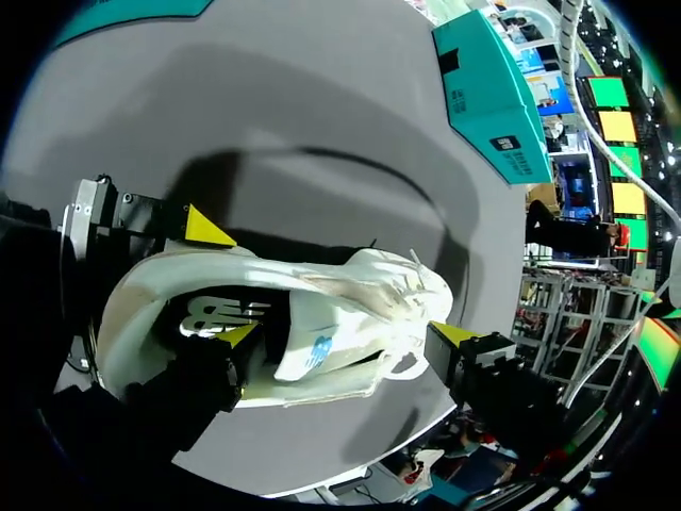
Estimate, in the real 3D scene, the distance from pixel (199, 193) to pixel (463, 297). Round it. Tell me briefly. Answer: 0.41 m or so.
What's the z-distance of pixel (372, 238) from the camera? Round it. Answer in a sentence. Answer: It's about 0.23 m away.
Is it pixel (199, 193) or pixel (463, 297) that's closer to the camera? Answer in a sentence. Answer: Pixel (199, 193) is nearer the lens.
Which one is closer to the lens, pixel (372, 407) or pixel (462, 219), in this image? Answer in a sentence. Answer: It's pixel (372, 407).
What's the distance between pixel (254, 204) and pixel (372, 407)? Round it. Tell me briefly. Answer: 0.29 m or so.
closer to camera: pixel (254, 204) or pixel (384, 414)? Answer in a sentence. Answer: It's pixel (254, 204).
